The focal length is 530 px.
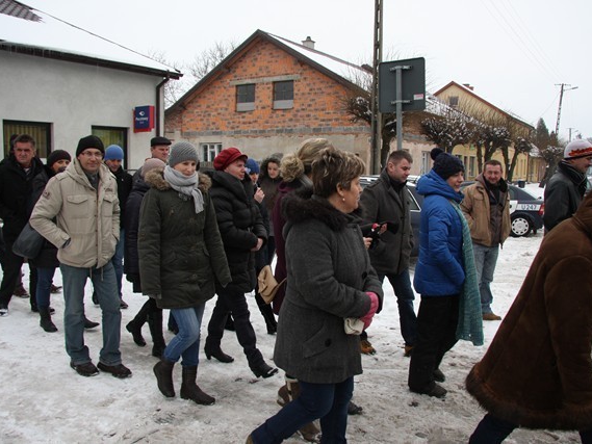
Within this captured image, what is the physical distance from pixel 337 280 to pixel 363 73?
74.5ft

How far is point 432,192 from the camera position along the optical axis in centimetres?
412

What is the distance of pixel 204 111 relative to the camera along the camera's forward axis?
26.2m

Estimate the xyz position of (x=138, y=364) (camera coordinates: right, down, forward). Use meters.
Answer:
(-1.39, 1.26, 4.67)

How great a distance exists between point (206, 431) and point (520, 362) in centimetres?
207

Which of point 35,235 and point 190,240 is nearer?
point 190,240

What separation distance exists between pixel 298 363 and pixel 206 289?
151 cm

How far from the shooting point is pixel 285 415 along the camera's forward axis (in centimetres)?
270

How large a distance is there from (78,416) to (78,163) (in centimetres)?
196

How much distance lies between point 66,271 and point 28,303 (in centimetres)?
257

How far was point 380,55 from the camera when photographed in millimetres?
13260

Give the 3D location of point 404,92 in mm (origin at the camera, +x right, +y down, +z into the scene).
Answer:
(1500, -1803, 7298)

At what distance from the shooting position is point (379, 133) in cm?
1292

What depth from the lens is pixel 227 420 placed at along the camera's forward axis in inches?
145

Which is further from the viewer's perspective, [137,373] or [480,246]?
[480,246]

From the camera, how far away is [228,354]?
195 inches

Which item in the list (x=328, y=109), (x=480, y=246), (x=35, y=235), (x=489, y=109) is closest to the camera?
(x=35, y=235)

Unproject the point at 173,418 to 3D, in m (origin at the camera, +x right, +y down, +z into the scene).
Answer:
(-0.86, 1.37, 3.67)

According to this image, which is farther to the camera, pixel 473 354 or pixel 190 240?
pixel 473 354

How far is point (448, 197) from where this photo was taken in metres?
4.08

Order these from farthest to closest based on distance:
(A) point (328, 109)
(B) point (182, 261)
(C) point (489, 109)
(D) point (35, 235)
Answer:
(C) point (489, 109), (A) point (328, 109), (D) point (35, 235), (B) point (182, 261)

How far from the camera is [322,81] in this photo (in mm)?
22688

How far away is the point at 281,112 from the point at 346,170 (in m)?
21.7
